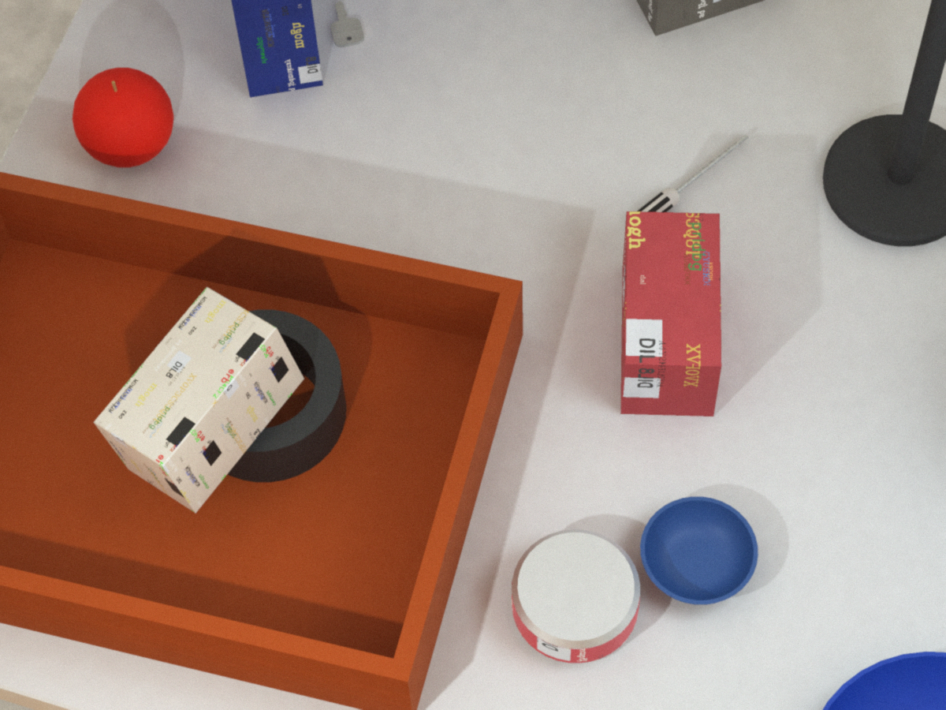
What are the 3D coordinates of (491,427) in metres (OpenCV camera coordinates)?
(0.013, 0.050, 1.513)

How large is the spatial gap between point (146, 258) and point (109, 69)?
14.8cm

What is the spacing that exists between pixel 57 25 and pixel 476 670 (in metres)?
1.364

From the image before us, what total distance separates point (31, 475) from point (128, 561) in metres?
0.098

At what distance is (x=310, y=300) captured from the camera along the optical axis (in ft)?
5.206

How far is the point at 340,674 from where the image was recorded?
139.4 centimetres

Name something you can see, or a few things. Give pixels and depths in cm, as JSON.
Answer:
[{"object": "screwdriver", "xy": [672, 194], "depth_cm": 161.5}, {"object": "box", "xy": [200, 399], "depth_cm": 141.3}]

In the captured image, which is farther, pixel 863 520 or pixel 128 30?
pixel 128 30

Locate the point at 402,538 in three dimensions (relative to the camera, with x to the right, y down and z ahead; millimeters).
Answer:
(-48, 125, 1498)

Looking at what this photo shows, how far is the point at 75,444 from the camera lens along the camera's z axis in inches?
60.59

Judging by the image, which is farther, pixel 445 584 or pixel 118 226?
pixel 118 226

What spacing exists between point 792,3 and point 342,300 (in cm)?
43.9

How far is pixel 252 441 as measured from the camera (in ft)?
4.827

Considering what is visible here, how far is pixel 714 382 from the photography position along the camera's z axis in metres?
1.496

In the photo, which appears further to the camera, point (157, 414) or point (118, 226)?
point (118, 226)

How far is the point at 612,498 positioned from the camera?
1.513 metres

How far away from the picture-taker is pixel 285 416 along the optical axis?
1546 mm

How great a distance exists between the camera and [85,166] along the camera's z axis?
1.656 meters
